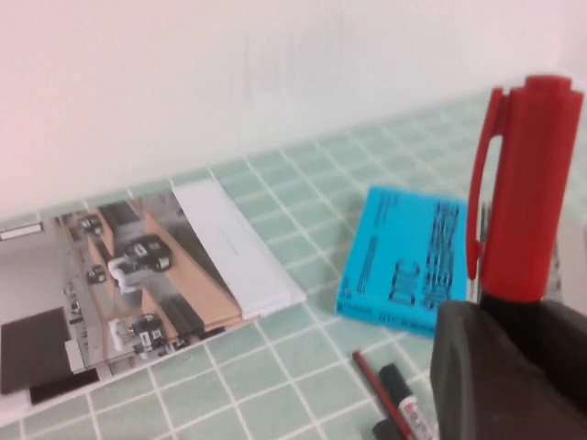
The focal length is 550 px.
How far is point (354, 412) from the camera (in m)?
0.421
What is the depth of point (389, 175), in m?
0.668
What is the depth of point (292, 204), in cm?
62.1
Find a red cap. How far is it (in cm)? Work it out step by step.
Location: (526, 188)
Edges: (496, 297), (540, 75)
Size in pixels = √((540 - 496)² + (297 - 75)²) = 226 px
True size ≈ 4.2 cm
Depth = focal length × true size / size in pixels = 550 × 4.2 / 226 = 10.2 cm
